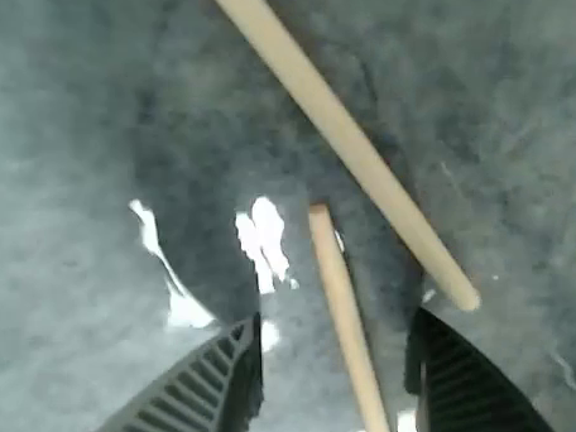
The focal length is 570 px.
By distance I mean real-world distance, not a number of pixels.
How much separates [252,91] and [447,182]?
0.135ft

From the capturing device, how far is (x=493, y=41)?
9.8cm

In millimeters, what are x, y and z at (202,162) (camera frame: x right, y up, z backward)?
(-15, 10, -105)

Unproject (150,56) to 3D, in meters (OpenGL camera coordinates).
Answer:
(-0.022, 0.026, -0.096)

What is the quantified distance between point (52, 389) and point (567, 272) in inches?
4.57

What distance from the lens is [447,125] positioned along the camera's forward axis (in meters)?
0.104

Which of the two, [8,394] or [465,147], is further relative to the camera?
[8,394]

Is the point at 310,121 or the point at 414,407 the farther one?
the point at 414,407

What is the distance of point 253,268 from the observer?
116mm

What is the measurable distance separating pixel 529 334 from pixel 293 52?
3.34 inches

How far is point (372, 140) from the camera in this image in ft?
0.344

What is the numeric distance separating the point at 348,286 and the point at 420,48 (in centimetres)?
4.8

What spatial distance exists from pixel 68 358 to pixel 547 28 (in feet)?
0.373

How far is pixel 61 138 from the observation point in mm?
101

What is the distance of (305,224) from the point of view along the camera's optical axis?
0.112 m

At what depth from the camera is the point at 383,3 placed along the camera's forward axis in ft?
0.309

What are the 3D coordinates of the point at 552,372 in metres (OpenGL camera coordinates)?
(0.064, -0.038, -0.136)

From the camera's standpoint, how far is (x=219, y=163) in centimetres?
10.5

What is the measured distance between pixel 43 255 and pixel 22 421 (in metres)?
0.046

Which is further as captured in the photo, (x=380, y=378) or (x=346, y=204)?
(x=380, y=378)

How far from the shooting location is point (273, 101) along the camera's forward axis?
0.100 meters
